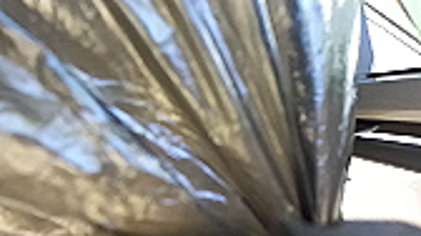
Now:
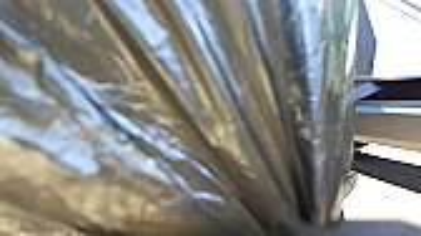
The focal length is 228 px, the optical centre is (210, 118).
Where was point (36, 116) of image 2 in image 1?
moved
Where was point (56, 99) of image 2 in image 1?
moved
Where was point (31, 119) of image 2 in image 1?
moved
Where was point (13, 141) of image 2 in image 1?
moved
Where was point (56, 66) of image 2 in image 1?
moved
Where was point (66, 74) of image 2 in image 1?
moved
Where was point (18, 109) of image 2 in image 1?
moved
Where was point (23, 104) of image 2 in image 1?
moved
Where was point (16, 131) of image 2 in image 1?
moved
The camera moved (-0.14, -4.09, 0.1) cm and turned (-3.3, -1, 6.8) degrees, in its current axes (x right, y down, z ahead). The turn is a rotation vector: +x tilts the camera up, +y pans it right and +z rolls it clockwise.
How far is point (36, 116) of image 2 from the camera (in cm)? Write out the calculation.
Same point in image 1: it moved, so can't triangulate
Estimated depth ≈ 6.8 cm
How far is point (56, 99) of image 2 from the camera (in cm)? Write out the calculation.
Same point in image 1: it moved, so can't triangulate
Estimated depth ≈ 7.0 cm
